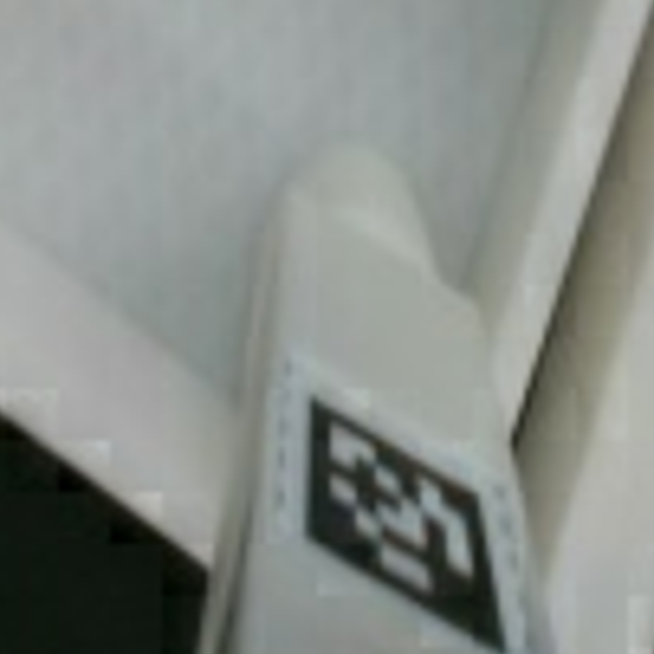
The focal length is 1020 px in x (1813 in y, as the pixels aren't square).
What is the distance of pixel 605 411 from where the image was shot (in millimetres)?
164

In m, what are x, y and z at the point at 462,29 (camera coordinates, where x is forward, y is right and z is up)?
(0.180, 0.024, 0.030)

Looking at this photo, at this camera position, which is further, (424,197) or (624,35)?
(424,197)

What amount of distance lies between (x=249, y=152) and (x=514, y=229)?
4.8cm

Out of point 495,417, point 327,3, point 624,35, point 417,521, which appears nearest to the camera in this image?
point 417,521

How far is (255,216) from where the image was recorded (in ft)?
0.608

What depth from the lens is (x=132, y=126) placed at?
18.2 cm

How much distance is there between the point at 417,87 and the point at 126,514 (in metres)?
0.071

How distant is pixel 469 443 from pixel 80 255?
91 mm

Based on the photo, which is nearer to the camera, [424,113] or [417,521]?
[417,521]

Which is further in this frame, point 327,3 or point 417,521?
point 327,3

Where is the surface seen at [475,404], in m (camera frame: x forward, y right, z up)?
(0.128, 0.019, -0.006)

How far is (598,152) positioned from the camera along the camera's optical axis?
15.7cm

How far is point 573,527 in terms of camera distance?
16.7cm

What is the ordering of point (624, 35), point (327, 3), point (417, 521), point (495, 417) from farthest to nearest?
point (327, 3), point (624, 35), point (495, 417), point (417, 521)

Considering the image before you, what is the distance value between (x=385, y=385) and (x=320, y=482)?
22 mm

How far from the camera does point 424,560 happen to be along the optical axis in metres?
0.099

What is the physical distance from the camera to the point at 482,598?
99 mm

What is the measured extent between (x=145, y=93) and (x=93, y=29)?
0.011 m

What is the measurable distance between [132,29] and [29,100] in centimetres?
2.0

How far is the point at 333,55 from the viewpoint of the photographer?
0.591 ft

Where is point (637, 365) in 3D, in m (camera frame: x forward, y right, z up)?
(0.162, 0.050, -0.004)

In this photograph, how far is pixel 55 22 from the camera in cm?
17.9
